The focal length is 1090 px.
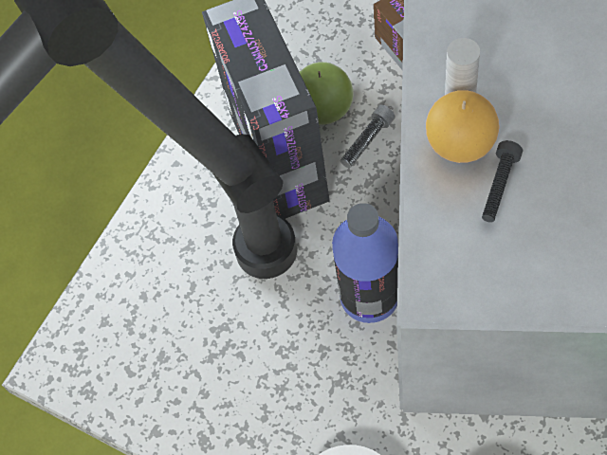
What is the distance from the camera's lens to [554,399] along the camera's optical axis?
1.069 m

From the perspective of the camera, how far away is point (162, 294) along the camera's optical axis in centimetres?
122.3

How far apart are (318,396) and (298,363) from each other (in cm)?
4.3

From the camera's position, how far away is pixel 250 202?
3.489ft

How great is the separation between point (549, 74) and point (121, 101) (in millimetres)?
1590

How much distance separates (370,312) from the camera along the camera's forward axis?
3.796 feet

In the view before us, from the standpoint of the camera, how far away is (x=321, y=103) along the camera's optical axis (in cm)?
125.2

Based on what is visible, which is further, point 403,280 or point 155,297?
point 155,297

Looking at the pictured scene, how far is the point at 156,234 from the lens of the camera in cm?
125.8

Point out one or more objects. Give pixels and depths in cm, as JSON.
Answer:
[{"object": "cylinder", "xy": [462, 65], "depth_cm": 95.4}, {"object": "bottle", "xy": [366, 264], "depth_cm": 106.2}]

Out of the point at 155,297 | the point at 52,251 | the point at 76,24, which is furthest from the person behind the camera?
the point at 52,251

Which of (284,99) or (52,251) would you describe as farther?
(52,251)

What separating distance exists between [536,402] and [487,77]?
326mm

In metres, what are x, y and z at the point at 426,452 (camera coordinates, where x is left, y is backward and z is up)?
(-0.126, -1.115, -0.231)

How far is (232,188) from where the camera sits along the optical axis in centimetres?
104.9

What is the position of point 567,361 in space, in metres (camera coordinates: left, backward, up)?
(-0.236, -0.972, -0.120)

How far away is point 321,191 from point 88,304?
0.958 feet

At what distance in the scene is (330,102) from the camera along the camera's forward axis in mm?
1252
